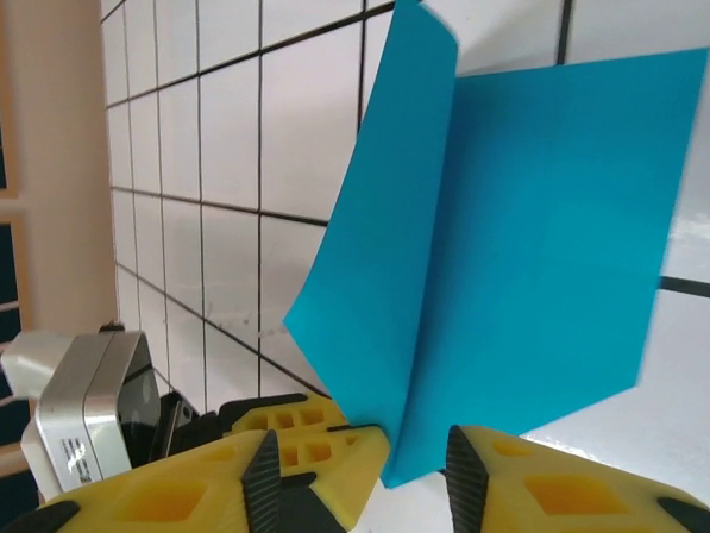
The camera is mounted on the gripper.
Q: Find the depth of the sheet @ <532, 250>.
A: Around 0.165 m.
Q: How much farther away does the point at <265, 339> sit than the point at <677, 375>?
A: Around 0.190 m.
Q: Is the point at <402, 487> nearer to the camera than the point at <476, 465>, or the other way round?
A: The point at <476, 465>.
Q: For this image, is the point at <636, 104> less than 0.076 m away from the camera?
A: No.
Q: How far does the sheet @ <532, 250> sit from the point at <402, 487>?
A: Around 0.138 m.
